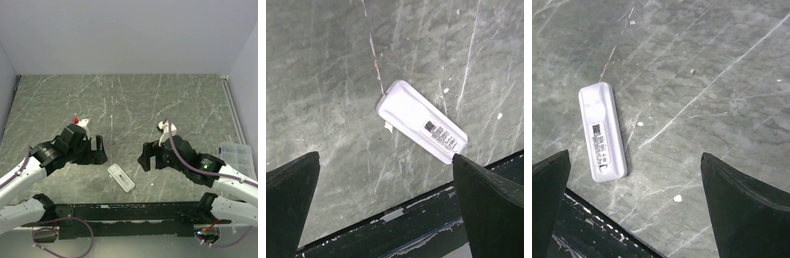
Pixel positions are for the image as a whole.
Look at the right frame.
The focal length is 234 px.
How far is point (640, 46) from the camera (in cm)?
31.8
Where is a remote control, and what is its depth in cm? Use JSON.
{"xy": [602, 132], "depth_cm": 30.3}
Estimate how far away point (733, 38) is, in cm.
28.0
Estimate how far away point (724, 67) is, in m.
0.282
